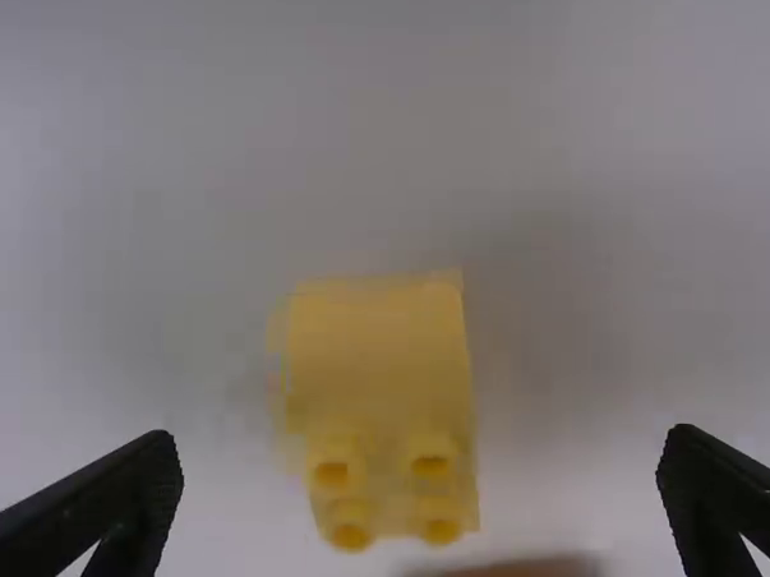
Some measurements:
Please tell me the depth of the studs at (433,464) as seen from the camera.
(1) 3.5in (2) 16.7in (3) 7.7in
1
